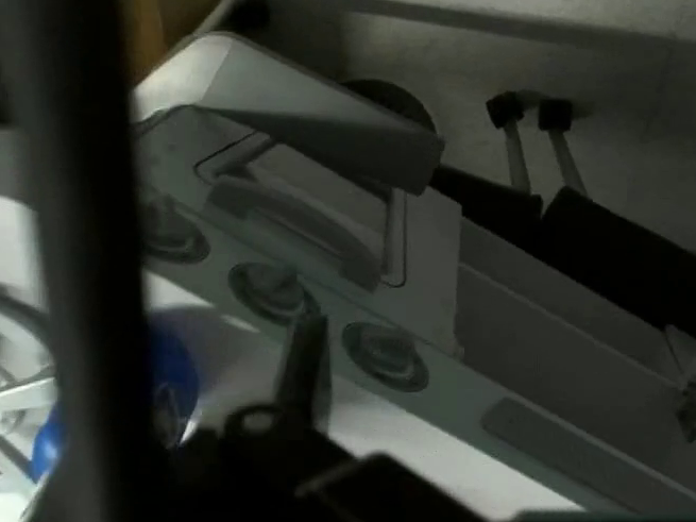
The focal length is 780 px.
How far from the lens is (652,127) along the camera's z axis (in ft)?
3.983

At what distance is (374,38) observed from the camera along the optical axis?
1246 millimetres

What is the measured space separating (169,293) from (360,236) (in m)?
0.182

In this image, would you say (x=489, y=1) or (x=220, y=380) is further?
(x=489, y=1)

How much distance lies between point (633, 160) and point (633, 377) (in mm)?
636

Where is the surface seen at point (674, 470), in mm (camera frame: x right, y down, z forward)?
(282, 181, 653)

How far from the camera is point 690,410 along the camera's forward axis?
2.252 ft

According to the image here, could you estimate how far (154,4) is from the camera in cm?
95.3

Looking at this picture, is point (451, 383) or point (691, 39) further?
point (691, 39)

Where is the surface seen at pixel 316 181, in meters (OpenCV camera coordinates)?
(-0.023, -0.060, 0.591)

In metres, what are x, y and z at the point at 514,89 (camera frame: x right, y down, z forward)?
(0.268, -0.275, 1.234)

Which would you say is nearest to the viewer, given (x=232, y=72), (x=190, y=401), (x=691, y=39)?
(x=190, y=401)

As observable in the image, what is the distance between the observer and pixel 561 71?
1210 mm

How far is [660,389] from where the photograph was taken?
708 mm

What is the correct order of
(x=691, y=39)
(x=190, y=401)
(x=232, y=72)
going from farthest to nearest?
1. (x=691, y=39)
2. (x=232, y=72)
3. (x=190, y=401)

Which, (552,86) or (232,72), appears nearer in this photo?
(232,72)

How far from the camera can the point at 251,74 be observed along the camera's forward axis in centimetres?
61.2

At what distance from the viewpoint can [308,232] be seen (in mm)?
530

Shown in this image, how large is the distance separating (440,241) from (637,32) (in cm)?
71.0

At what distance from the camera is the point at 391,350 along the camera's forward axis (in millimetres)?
470

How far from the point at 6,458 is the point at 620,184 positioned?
1060mm

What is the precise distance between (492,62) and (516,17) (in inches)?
3.02

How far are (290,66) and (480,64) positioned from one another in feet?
2.259
